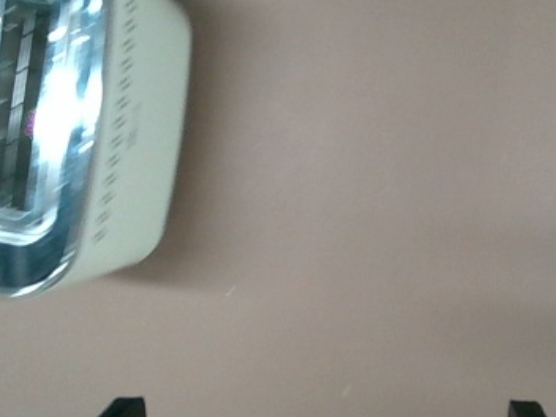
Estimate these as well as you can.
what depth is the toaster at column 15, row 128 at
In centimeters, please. 43.3 cm or so.
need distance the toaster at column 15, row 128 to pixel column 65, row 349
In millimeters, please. Roughly 257 mm in a straight line.
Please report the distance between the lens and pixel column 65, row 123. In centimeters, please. About 40.7 cm.
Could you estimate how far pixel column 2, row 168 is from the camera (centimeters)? Estimated at 43.0 cm.
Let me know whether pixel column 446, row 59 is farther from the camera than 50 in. no
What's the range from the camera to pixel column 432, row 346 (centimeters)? Roughly 54.5 cm from the viewpoint.
